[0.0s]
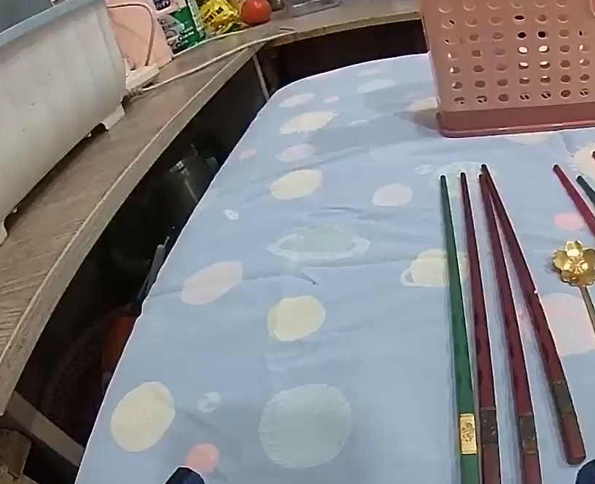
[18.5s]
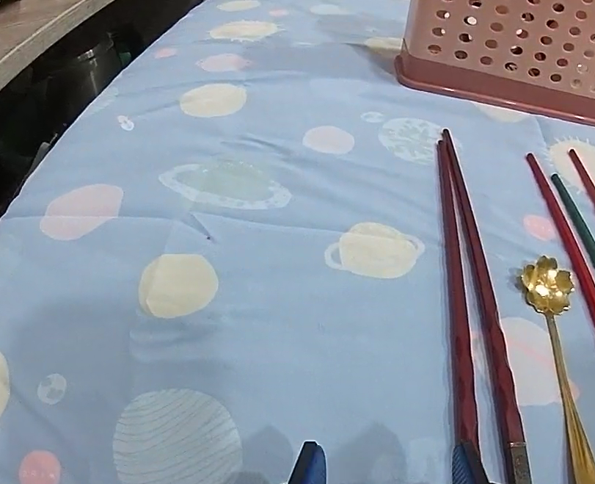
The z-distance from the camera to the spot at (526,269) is 186mm.
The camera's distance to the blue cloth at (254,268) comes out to 193mm.
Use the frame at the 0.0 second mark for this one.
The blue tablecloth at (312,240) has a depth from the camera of 313mm.
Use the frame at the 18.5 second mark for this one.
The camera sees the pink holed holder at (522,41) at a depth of 269mm.
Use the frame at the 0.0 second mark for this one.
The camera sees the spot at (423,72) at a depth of 538mm.
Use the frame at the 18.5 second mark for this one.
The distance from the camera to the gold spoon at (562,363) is 159mm.
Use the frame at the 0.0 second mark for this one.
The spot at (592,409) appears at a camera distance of 155mm.
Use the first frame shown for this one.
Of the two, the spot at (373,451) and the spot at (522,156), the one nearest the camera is the spot at (373,451).
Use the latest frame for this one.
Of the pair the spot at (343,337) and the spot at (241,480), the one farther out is the spot at (343,337).
